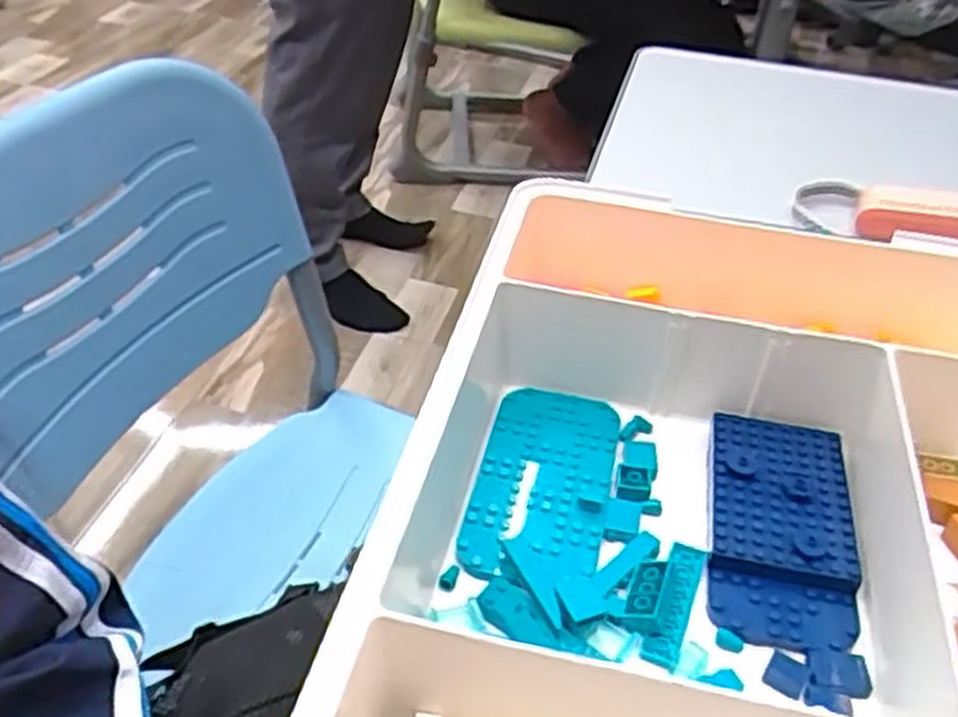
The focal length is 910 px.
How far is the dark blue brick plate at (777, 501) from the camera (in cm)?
43.0
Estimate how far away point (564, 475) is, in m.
0.44
